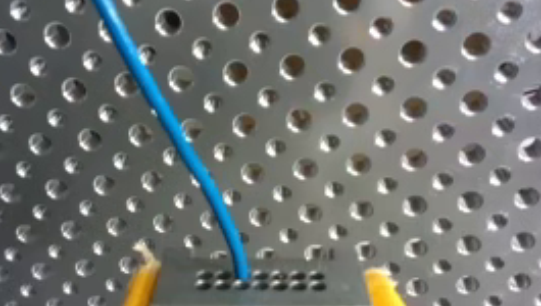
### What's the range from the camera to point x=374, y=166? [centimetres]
Roughly 23.1 cm

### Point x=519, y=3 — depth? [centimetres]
Roughly 20.2 cm

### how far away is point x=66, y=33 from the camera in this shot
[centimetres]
Roughly 22.0 cm

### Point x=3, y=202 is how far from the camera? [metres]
Roughly 0.251 m

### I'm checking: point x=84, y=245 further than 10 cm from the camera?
Yep

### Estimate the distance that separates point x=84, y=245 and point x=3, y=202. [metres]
Roughly 0.037 m

